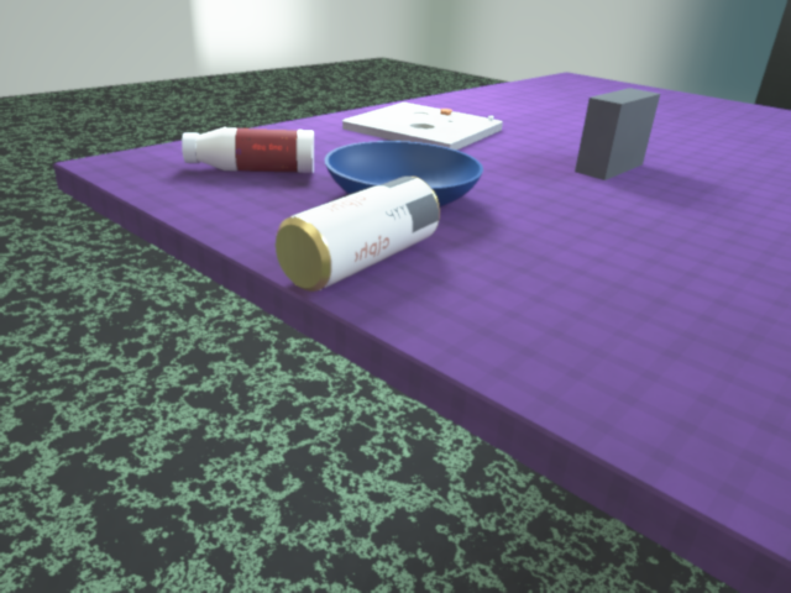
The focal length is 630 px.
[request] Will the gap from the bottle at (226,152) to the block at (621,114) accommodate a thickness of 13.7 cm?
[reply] Yes
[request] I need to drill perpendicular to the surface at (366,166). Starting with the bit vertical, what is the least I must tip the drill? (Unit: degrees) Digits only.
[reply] 43
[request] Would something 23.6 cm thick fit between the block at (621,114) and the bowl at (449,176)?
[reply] No
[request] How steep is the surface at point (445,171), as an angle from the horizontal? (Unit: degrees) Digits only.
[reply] 44
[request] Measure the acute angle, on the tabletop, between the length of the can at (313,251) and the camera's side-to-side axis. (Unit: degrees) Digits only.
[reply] 52
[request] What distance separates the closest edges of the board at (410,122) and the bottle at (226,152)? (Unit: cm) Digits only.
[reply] 15.1
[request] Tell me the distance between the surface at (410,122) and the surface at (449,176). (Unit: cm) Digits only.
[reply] 23.1
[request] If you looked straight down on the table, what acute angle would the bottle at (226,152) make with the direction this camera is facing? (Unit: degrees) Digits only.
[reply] 83
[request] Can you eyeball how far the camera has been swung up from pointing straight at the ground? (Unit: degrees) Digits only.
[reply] 61
